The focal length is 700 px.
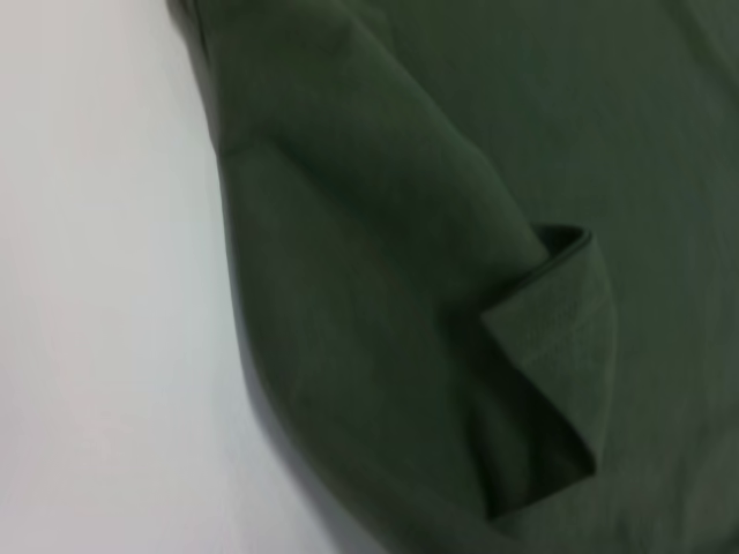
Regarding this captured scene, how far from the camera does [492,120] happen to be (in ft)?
0.91

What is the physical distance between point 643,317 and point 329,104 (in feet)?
0.56

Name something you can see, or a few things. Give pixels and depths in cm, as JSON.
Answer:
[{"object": "shirt", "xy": [462, 173], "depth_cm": 20.7}, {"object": "folded sleeve cuff", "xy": [554, 335], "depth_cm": 20.9}]

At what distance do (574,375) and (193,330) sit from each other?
0.11 m

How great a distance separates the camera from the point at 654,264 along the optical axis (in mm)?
311

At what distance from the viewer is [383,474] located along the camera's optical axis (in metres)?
0.20

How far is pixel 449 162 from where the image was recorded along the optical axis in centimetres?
20.6

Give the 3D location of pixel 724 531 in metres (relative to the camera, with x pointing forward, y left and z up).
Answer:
(0.283, -0.145, -0.100)

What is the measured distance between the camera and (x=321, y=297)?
202 mm

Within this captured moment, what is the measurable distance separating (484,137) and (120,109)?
13.8cm

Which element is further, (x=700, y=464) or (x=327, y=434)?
(x=700, y=464)

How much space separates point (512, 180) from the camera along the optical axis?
27.3cm

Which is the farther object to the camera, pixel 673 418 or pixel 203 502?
pixel 673 418

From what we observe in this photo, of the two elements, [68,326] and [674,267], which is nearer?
[68,326]

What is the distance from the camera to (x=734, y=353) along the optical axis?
32.5cm

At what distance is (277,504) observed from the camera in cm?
18.5

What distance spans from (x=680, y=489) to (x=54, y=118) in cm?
25.4

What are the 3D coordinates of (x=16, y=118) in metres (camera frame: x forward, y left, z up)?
(0.176, 0.085, 0.040)
